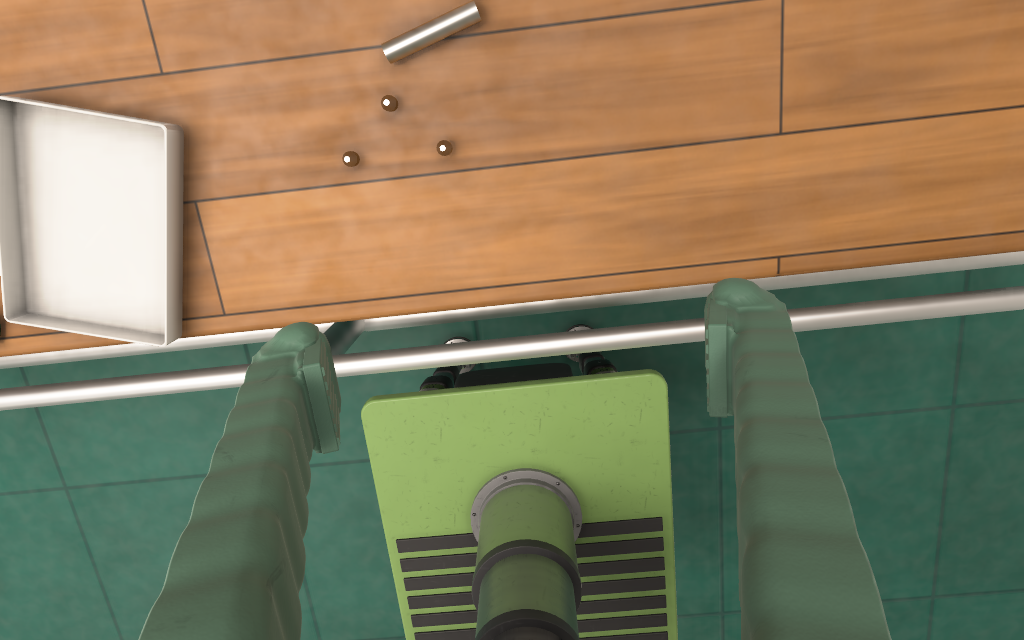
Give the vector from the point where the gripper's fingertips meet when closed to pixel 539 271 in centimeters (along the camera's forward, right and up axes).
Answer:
(43.4, 2.9, 6.6)

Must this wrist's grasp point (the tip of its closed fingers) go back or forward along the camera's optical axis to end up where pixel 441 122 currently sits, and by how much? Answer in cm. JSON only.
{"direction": "forward", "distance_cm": 39.0}

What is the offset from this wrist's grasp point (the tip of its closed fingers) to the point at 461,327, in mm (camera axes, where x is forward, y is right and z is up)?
(1273, -130, -7)

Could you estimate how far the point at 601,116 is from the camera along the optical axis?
61.9 centimetres

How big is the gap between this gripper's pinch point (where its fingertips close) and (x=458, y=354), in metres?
0.67

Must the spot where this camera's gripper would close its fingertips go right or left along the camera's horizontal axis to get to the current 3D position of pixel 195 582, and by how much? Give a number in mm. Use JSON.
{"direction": "left", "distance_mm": 55}

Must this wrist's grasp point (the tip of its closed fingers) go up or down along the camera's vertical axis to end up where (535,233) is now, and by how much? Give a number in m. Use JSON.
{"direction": "up", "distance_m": 0.106}

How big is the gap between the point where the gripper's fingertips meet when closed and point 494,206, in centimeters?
43.6

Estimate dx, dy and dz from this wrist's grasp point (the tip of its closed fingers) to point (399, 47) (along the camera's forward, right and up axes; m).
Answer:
(0.353, -0.113, 0.279)

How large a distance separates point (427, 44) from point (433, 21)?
0.071ft

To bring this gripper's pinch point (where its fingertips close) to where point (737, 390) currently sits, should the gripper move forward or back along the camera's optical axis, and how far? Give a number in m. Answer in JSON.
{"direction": "back", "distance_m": 0.077}

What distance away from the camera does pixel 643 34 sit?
596 millimetres

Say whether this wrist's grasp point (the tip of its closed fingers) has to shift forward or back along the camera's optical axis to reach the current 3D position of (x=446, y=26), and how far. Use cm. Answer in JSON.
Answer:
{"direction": "forward", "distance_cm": 34.7}

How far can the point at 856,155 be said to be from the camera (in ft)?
2.05

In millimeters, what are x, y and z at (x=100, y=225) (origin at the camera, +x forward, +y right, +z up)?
(658, -454, 104)

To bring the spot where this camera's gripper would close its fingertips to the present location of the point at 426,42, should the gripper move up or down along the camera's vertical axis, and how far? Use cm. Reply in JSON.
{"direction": "up", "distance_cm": 28.5}

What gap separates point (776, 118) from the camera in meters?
0.62

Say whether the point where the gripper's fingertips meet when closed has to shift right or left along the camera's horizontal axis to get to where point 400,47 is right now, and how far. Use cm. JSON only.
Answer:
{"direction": "left", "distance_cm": 11.2}

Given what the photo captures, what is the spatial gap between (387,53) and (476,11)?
96 mm

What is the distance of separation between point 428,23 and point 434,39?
15 millimetres
